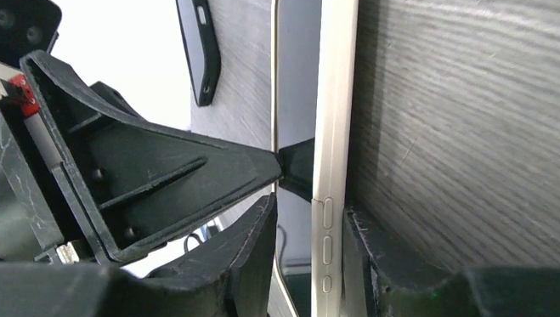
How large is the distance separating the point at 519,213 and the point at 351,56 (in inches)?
2.67

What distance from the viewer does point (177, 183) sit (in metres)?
0.169

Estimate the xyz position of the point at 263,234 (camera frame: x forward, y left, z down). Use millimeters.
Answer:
(108, 4, 22)

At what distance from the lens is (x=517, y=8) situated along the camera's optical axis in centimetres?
7.6

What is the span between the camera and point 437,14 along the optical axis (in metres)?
0.098

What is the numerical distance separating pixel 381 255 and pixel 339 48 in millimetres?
66

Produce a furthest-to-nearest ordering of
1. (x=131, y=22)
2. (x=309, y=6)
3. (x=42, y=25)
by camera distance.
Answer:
(x=131, y=22)
(x=42, y=25)
(x=309, y=6)

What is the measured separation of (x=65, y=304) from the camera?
3.3 centimetres

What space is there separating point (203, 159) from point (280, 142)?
0.040 meters

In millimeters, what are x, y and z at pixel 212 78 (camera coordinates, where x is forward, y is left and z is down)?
(325, 57, -69)

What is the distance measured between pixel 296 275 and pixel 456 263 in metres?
0.083

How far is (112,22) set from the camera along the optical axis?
46.6 centimetres

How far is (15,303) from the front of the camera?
34 millimetres

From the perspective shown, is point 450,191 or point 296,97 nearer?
point 450,191

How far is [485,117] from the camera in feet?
0.284

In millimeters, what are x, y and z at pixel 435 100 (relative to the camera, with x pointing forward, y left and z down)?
(101, -44, -16)

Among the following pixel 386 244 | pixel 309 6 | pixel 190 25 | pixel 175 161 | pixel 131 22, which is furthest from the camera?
pixel 131 22

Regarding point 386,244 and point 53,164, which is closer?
point 386,244

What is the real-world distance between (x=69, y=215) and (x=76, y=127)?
0.038 metres

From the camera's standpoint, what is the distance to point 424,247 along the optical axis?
0.367 ft

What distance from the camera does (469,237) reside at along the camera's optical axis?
0.311 feet

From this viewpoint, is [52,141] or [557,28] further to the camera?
[52,141]
